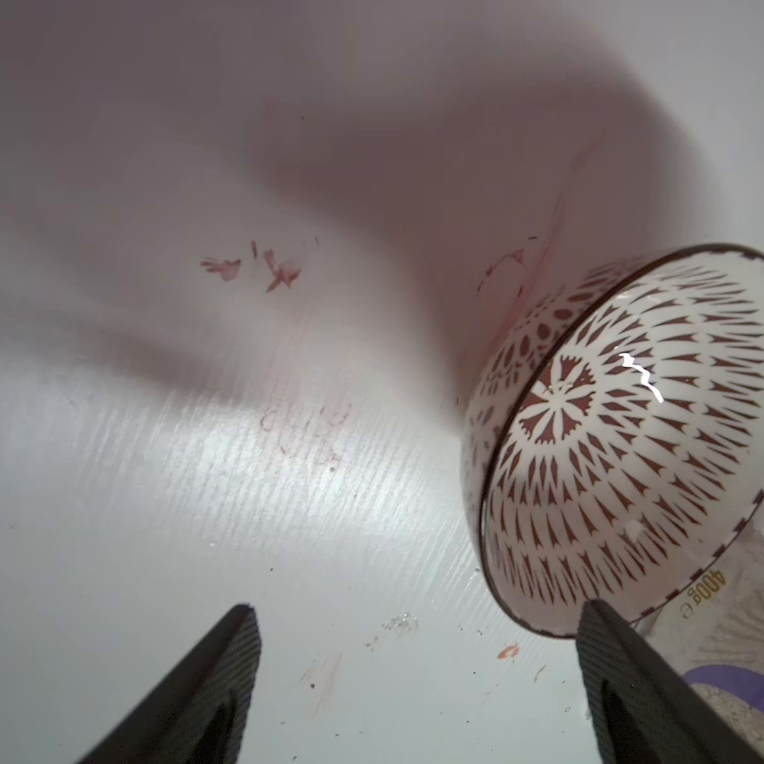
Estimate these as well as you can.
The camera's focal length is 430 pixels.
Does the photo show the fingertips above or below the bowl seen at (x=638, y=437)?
below

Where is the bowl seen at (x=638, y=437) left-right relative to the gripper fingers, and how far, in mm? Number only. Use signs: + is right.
86

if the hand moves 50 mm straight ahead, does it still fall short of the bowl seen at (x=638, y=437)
yes

